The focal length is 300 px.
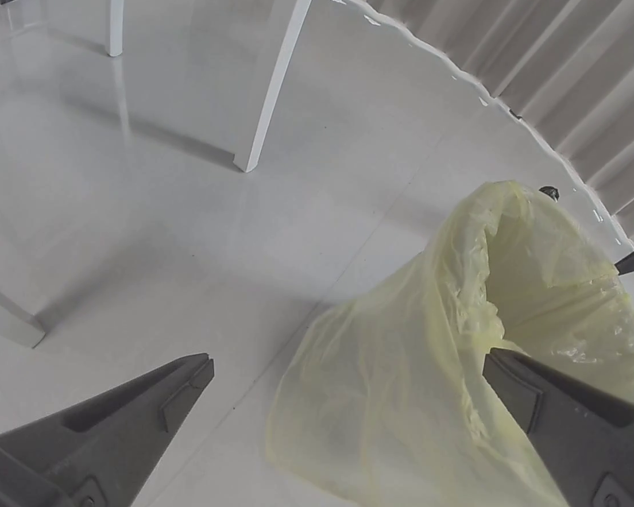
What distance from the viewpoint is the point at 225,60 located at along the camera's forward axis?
1.723ft

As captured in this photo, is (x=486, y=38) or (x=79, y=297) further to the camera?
(x=486, y=38)

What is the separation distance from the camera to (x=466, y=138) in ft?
2.435

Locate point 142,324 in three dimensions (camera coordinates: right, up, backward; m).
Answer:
(-0.176, -0.075, -0.279)

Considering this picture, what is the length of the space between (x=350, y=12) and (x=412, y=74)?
1.556ft

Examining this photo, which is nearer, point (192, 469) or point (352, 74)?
point (192, 469)

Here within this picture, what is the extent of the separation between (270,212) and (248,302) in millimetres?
127

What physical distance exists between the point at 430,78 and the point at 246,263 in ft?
3.101

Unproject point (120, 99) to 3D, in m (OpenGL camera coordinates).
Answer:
(-0.319, 0.233, -0.387)

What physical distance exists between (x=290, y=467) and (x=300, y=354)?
117 millimetres

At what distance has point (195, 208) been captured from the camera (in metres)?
0.358

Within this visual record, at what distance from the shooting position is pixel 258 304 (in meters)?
0.333

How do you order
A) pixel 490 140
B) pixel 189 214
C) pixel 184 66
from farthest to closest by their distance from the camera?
pixel 490 140 → pixel 184 66 → pixel 189 214

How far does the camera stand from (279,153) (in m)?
0.452

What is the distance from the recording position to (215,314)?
31.1 centimetres

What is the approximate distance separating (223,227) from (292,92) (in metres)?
0.351

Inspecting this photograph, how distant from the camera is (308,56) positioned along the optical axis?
0.647 meters

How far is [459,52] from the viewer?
98.8 centimetres

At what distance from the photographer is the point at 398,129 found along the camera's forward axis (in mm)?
618

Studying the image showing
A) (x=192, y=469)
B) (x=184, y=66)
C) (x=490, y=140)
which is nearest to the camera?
(x=192, y=469)

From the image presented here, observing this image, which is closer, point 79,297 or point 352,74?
point 79,297

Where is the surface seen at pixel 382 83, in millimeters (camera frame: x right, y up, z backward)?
(177, 462, -717)

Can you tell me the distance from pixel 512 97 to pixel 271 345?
1.351 m
